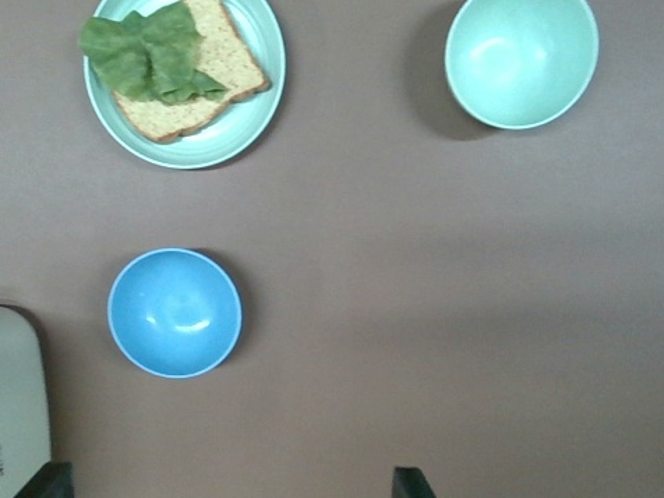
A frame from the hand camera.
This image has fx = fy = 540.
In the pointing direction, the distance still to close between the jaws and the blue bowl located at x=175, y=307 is 424 millimetres.
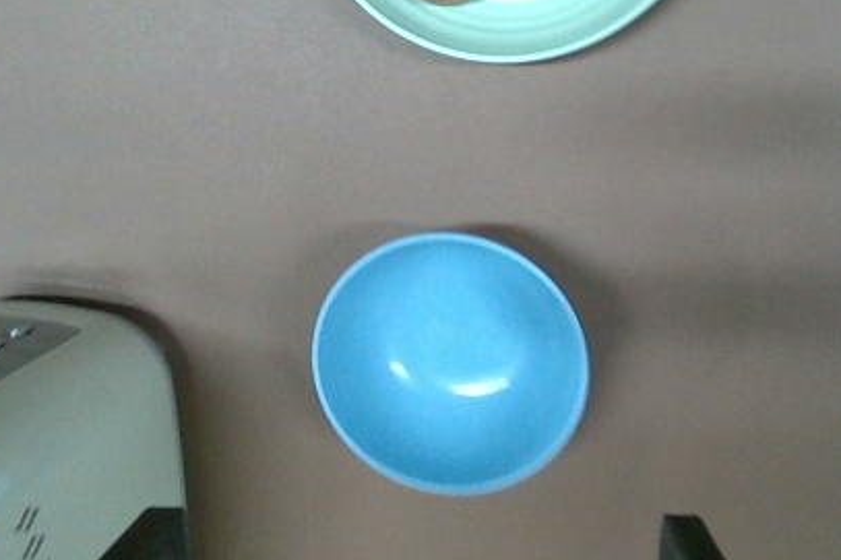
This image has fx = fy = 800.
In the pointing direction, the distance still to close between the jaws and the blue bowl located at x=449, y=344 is 268 millimetres.
